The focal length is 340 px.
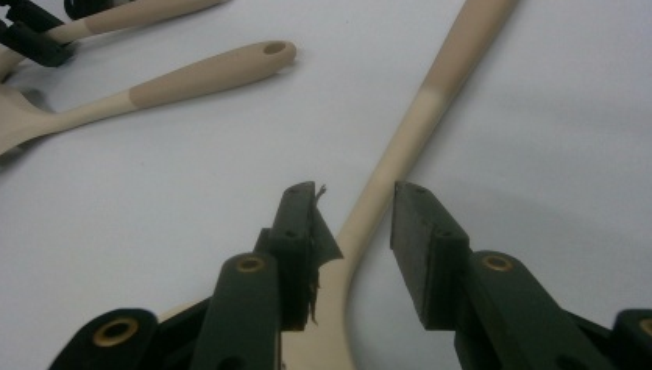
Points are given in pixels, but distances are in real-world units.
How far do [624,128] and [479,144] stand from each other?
5.6cm

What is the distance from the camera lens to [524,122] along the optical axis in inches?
6.13

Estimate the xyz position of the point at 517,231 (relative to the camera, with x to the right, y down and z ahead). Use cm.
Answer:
(7.8, 1.9, 13.8)

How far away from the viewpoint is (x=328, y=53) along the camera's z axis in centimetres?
21.0

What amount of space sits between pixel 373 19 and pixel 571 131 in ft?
0.42

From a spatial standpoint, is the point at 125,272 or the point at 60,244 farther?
the point at 60,244

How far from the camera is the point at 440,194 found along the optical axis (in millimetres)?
155

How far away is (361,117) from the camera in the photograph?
0.603ft

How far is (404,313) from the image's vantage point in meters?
0.14

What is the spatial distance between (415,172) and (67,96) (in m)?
0.28

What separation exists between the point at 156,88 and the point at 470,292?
22.7 centimetres

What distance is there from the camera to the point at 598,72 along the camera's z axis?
155 millimetres

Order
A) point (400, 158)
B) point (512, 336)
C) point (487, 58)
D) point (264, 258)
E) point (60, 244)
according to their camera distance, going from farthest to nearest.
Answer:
point (60, 244)
point (487, 58)
point (400, 158)
point (264, 258)
point (512, 336)

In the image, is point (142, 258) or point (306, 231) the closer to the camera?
point (306, 231)

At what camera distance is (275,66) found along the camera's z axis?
205 millimetres

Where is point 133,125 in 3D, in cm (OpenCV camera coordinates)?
(-13.4, -4.1, 23.3)

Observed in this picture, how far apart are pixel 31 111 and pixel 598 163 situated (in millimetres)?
352

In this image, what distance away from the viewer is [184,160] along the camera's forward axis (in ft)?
0.68

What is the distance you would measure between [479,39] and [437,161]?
2.54 inches

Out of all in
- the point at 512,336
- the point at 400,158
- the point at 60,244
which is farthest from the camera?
the point at 60,244

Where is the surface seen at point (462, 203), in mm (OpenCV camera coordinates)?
(60, 8, 149)

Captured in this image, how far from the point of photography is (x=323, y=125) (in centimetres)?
18.9

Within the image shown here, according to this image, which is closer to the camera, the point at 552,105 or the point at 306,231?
the point at 306,231
